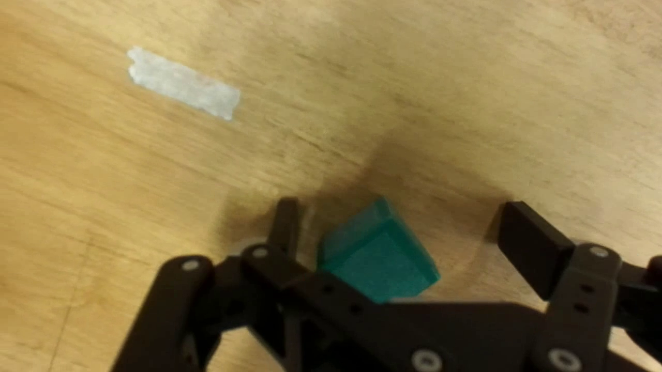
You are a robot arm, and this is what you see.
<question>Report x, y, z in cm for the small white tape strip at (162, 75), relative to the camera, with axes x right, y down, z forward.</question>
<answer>(-6.3, -4.1, 14.0)</answer>
